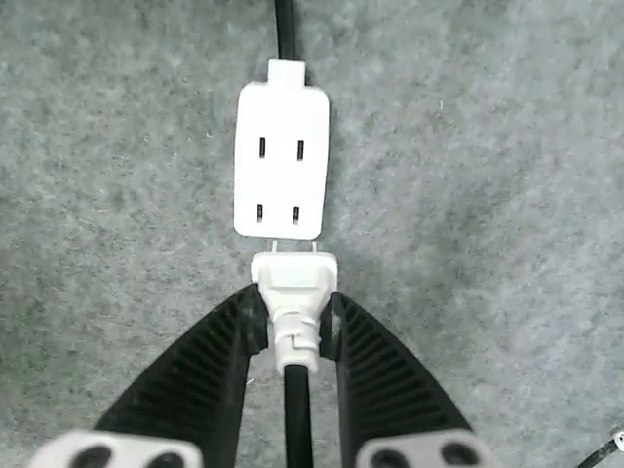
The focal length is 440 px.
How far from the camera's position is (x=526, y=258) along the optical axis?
7.11 inches

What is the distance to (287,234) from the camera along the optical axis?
150 millimetres

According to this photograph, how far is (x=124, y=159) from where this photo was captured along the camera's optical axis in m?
0.16

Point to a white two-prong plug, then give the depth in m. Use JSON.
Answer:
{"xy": [293, 283], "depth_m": 0.128}

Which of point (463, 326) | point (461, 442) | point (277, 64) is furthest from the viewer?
point (463, 326)

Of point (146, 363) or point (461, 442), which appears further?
point (146, 363)

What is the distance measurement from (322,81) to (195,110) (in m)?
0.04

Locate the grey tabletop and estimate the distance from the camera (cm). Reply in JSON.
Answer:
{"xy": [487, 147], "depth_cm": 16.0}

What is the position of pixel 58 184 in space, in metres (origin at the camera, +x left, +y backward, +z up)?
(0.096, -0.161, 0.018)

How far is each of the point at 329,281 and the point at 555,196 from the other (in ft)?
0.33

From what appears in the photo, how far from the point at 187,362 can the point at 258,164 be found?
0.07 meters

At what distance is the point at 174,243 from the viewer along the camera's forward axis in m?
0.17

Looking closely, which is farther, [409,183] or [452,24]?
[409,183]

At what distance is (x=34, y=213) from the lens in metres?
0.17

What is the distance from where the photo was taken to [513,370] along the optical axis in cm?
20.7

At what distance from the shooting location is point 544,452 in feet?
0.77

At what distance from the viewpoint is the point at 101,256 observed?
0.571 ft

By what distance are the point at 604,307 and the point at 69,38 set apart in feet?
0.76

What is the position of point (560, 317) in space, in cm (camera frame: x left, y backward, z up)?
(-10.5, -19.4, -3.7)
